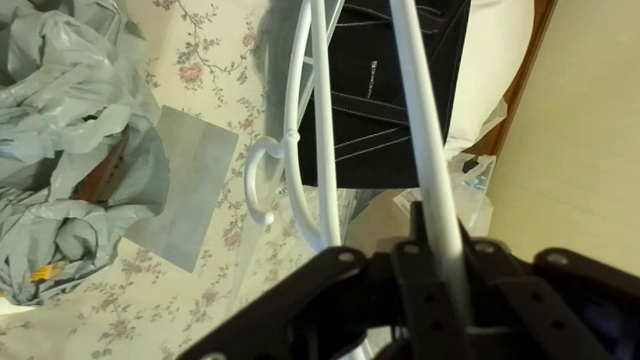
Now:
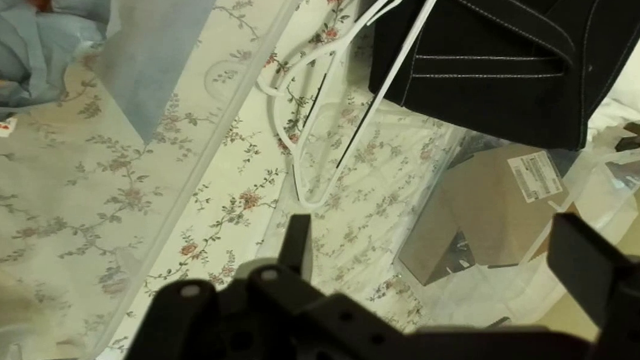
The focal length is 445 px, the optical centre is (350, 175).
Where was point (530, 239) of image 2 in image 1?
hidden
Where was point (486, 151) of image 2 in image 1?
[376, 197]
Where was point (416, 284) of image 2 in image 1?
hidden
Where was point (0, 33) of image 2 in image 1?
[79, 230]
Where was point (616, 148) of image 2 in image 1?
[463, 169]
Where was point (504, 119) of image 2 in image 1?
[387, 175]
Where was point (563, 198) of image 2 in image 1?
hidden
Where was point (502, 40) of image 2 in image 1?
[371, 124]
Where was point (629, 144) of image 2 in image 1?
[470, 164]
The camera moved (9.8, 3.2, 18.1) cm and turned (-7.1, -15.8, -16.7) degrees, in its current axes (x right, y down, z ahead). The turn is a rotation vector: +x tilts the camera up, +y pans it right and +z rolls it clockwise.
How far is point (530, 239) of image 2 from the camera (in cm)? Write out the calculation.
Match in image 1: hidden, so can't triangulate
Depth ~ 89.5 cm
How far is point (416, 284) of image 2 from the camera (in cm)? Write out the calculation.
Match in image 1: hidden, so can't triangulate
Depth ~ 112.1 cm
